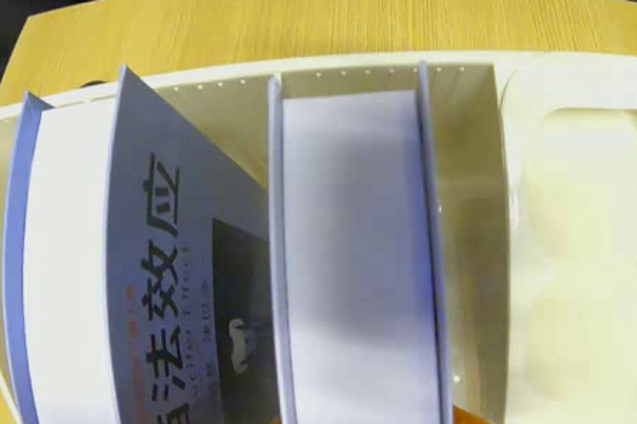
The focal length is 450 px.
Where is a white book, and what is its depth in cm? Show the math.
Pixel: (356, 230)
Edges: (277, 358), (444, 347)
Size in the image = √((444 − 277)² + (358 − 347)²) = 167 px
Physical size ≈ 3.8 cm
Distance = focal length × physical size / size in the image = 450 × 3.8 / 167 = 10.2 cm
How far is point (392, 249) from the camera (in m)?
0.101
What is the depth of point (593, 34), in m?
0.355
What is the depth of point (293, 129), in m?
0.105
